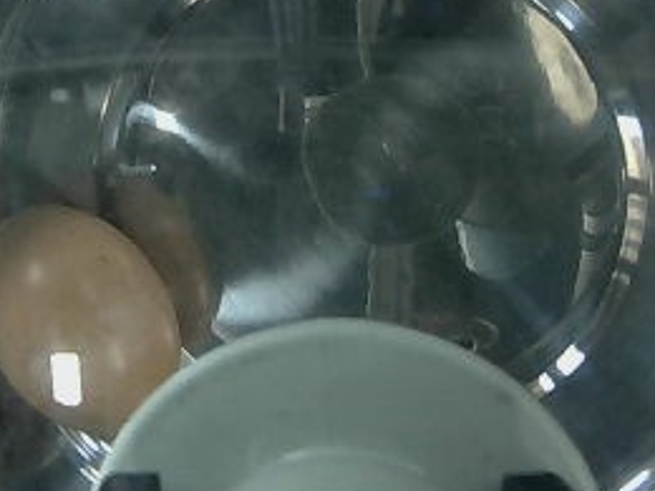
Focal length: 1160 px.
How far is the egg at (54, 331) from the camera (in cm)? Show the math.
Physical size ≈ 4.1 cm
Opposite edges: (9, 377), (137, 249)
Size in pixels = sqrt((137 - 9)^2 + (377 - 249)^2) = 181 px
Depth = focal length * physical size / size in pixels = 1160 * 4.1 / 181 = 26.3 cm
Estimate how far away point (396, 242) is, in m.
0.292
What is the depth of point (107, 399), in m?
0.261
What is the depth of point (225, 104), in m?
0.284
